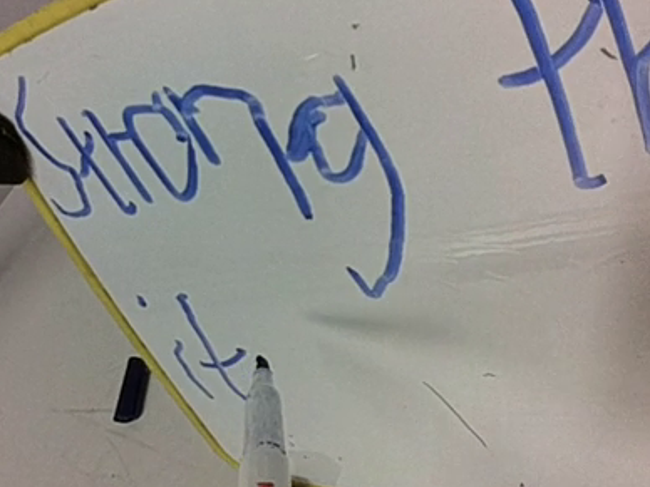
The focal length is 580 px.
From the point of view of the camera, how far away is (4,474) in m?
0.34

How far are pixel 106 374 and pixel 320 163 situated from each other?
293mm

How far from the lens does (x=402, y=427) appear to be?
0.589 ft

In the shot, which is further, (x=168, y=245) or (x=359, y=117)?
(x=168, y=245)

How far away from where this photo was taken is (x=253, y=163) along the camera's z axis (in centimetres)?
13.1

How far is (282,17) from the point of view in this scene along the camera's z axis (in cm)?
10.4

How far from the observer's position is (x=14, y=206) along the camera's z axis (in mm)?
569

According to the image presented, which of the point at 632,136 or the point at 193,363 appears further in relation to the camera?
the point at 193,363

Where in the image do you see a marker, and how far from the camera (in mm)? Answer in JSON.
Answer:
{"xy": [262, 464], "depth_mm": 104}

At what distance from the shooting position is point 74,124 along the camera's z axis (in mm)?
142

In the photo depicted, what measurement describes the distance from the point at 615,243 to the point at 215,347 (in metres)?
0.13

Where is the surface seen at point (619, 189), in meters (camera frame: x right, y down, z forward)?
(0.057, -0.010, 0.103)

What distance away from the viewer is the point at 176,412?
1.032 feet

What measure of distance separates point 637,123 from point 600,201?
0.02 meters

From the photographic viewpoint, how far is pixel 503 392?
0.496ft

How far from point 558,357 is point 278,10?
0.344ft

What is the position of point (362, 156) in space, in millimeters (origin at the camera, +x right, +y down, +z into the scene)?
(8, -18, 119)

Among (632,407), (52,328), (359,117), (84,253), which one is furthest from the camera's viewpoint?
(52,328)
